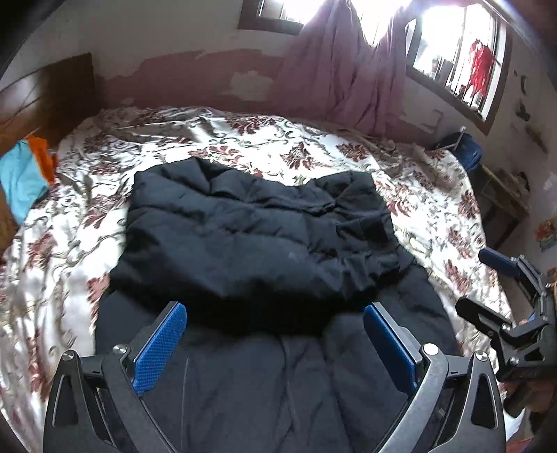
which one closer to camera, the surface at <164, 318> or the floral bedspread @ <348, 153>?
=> surface at <164, 318>
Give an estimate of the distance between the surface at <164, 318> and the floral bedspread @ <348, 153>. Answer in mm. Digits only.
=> 845
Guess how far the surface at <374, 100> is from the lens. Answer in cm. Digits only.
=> 81.5
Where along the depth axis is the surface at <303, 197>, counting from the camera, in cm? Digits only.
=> 42.5
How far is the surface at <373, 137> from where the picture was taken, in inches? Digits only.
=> 36.6
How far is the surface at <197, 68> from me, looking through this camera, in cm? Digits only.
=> 74.2
